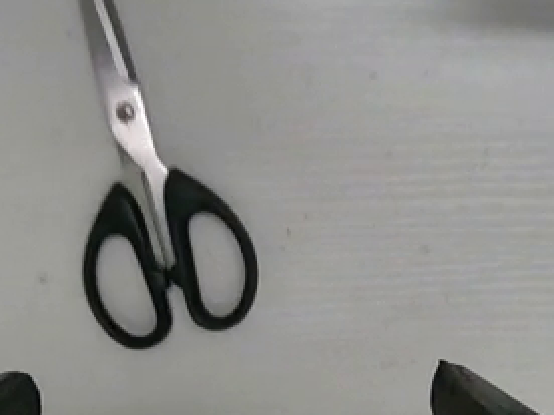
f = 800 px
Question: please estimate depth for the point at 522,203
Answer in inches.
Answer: 11.4in.

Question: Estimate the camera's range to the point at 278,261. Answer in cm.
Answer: 29.7cm.

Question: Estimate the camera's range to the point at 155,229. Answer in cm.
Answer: 29.5cm.

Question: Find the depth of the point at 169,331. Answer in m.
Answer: 0.301m.

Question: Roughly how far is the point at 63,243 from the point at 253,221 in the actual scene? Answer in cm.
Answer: 7.4cm.

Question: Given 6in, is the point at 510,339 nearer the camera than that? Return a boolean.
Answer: False

